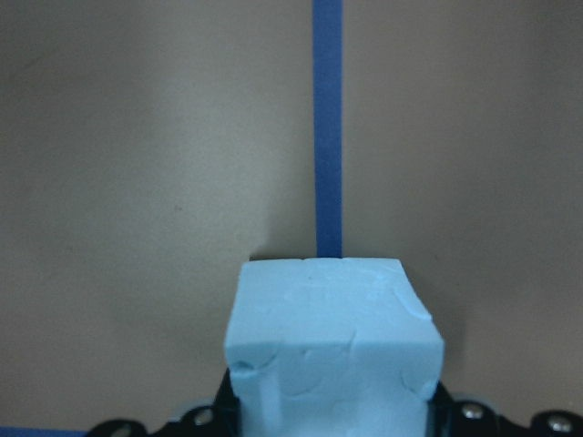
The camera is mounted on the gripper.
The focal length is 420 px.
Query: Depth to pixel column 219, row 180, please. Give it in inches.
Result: It's roughly 6.4 inches from the lens.
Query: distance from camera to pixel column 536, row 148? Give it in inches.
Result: Its depth is about 5.9 inches.
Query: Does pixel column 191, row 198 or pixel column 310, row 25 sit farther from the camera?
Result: Pixel column 191, row 198 is deeper.
